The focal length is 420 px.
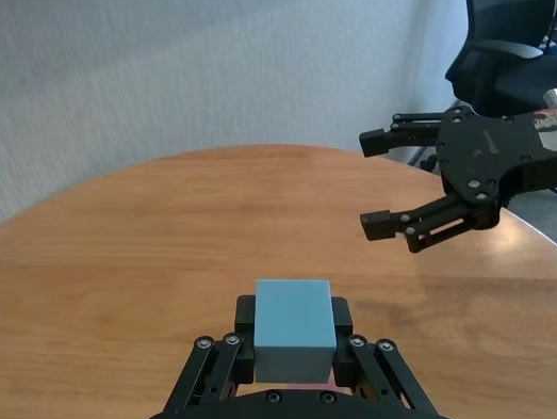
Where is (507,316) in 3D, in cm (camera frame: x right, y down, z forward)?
(16.9, 7.8, 31.2)

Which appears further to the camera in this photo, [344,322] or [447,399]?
[447,399]

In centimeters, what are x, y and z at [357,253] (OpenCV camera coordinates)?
(7.0, 3.9, 37.5)

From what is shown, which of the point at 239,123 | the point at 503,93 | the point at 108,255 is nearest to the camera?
the point at 108,255

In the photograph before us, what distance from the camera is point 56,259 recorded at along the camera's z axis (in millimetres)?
389

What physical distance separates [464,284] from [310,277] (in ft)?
0.41

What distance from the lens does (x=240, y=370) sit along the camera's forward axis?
0.472ft

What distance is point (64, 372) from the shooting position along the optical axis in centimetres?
29.2

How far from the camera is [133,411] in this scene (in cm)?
26.7

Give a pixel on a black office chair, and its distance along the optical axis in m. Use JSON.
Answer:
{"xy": [510, 19], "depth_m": 1.580}

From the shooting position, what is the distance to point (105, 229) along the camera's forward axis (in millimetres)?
422

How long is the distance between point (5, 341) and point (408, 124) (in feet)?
1.13

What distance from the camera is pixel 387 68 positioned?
1300mm

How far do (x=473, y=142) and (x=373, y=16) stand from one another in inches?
38.52

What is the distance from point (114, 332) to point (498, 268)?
0.31 m

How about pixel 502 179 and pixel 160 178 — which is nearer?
pixel 502 179

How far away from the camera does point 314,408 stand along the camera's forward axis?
0.348 feet

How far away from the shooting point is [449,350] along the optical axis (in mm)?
292
